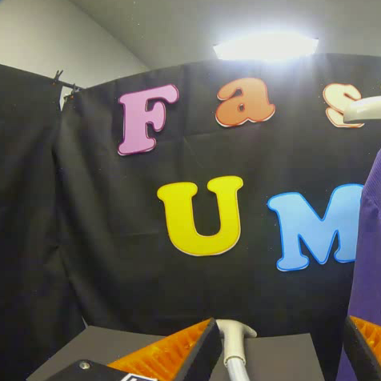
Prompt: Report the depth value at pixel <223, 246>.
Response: 918 mm

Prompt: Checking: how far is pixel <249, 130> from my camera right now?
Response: 965 mm

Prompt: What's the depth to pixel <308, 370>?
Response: 288 mm

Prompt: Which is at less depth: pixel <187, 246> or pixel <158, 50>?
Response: Pixel <187, 246>

